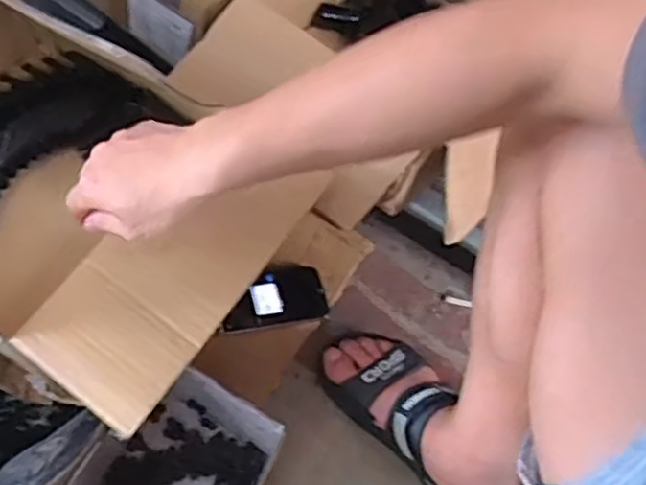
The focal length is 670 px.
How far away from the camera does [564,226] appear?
0.515m

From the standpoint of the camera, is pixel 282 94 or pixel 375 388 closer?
pixel 282 94

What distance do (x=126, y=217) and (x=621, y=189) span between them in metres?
0.338

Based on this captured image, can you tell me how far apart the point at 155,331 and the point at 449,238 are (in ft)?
1.165

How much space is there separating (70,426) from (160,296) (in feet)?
0.516

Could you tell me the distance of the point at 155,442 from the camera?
69.3cm

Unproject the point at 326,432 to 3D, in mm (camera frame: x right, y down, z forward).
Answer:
(1, 211, 746)

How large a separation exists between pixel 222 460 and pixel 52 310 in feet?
0.855

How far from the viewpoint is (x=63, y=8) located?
915 millimetres

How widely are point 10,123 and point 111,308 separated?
27.6 centimetres

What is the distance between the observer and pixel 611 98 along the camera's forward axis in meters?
0.386

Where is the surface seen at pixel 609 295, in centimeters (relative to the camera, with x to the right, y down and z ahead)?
(19.5, 3.8, 51.0)

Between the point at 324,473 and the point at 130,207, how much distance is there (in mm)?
395

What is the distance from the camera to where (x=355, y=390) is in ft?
2.427

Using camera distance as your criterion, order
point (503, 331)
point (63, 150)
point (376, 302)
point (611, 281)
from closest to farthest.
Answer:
point (611, 281), point (503, 331), point (63, 150), point (376, 302)

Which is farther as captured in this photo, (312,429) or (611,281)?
(312,429)

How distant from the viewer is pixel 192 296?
58.2 cm

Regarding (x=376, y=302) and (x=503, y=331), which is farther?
(x=376, y=302)

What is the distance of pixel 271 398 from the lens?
0.753 m

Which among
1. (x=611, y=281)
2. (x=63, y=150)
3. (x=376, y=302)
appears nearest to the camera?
(x=611, y=281)

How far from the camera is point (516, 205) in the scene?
530 mm

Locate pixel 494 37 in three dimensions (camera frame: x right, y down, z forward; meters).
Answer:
(0.087, -0.108, 0.381)

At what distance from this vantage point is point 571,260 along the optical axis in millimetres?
520
